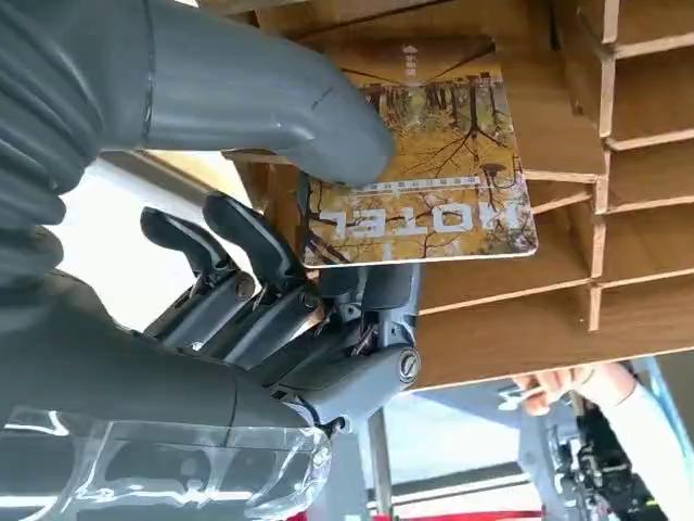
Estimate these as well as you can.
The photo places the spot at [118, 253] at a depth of 0.30 m.
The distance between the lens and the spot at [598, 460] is 1.86 m.
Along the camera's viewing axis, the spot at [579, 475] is 1.88 m out.
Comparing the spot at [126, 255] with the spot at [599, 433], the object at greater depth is the spot at [599, 433].
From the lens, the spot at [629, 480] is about 1.75 m away.
